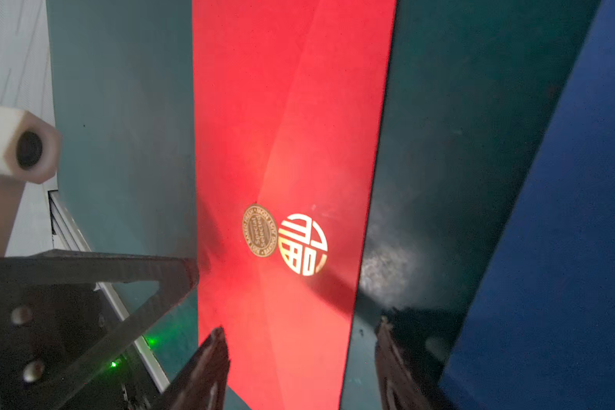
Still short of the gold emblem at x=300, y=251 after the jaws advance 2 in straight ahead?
no
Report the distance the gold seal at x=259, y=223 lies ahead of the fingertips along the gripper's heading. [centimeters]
4.6 cm
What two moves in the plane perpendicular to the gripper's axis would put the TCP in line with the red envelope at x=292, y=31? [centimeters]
left: 0.2 cm, up: 9.6 cm
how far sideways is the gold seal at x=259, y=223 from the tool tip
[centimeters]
left: 1.8 cm
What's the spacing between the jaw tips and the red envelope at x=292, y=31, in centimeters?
11.0 cm
